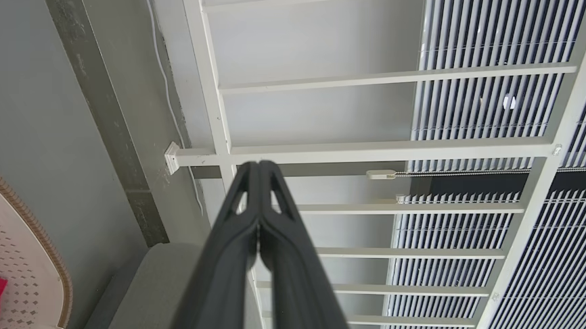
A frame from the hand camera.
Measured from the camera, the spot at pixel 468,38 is 76.1 cm away.
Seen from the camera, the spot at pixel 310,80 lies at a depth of 76.0 cm.
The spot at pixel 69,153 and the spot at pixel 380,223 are 96.5 cm apart.
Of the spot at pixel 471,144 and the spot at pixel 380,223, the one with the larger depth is the spot at pixel 380,223.
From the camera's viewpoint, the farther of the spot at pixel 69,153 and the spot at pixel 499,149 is the spot at pixel 499,149.
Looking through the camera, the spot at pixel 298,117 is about 107.3 cm away.
